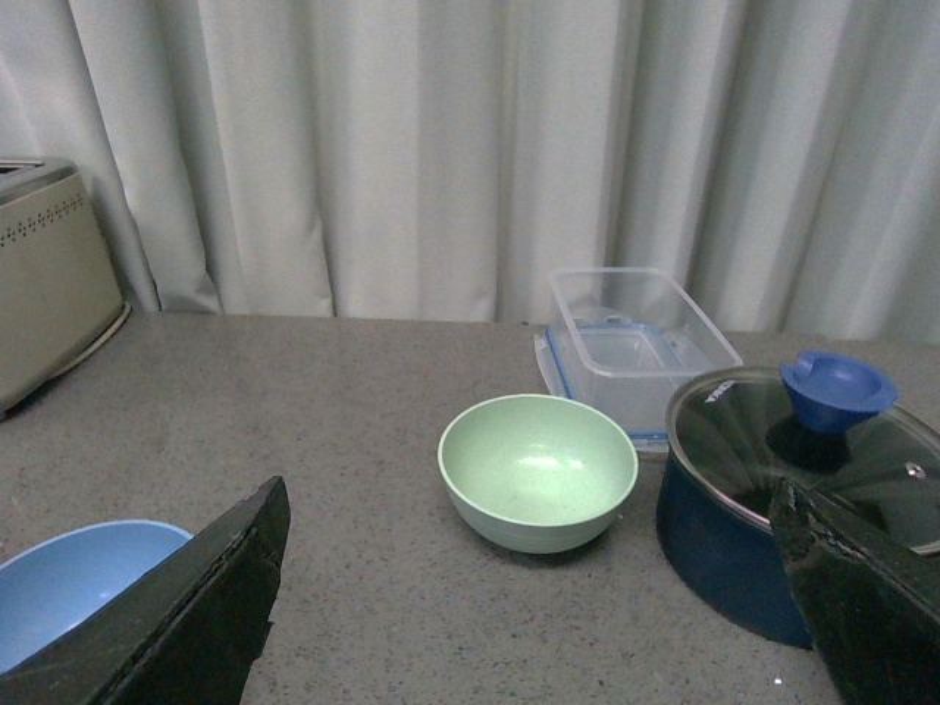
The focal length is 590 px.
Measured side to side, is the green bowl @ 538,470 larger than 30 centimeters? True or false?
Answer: false
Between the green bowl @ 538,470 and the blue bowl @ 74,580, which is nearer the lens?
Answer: the blue bowl
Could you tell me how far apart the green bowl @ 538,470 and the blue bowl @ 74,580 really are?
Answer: approx. 0.308 meters
